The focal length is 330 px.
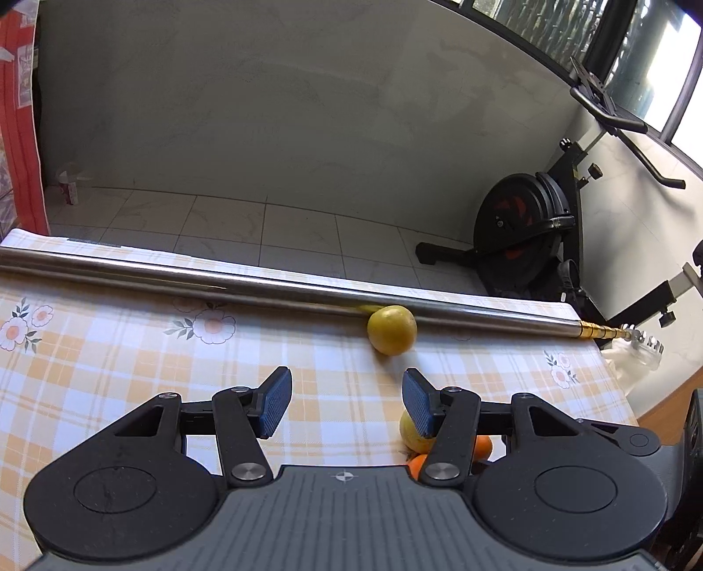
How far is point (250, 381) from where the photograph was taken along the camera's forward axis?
252mm

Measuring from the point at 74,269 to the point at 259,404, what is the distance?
28.0cm

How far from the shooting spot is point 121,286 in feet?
0.845

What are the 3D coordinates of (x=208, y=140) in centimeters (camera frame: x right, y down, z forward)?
(-51.9, -58.9, 106.3)

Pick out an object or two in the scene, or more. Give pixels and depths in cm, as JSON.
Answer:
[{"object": "exercise bike", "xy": [523, 220], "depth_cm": 106.3}, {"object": "steel pole", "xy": [264, 288], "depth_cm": 29.6}]

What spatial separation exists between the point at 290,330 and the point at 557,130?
152.8 centimetres

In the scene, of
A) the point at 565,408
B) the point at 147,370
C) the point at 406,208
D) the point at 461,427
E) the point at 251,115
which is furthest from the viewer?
the point at 406,208

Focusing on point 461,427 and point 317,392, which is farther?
point 317,392

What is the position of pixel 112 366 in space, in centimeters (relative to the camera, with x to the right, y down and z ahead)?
(-19.0, 5.6, 21.4)

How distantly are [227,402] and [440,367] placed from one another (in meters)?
0.269

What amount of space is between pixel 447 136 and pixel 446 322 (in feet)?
3.561

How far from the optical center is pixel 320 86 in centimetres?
98.2

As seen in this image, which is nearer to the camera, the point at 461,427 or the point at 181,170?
the point at 461,427

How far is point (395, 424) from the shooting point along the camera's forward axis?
0.863 feet

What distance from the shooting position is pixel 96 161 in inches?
38.91

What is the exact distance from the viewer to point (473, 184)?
132.7 cm

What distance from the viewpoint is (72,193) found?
918 mm

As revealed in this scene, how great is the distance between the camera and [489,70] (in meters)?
0.952
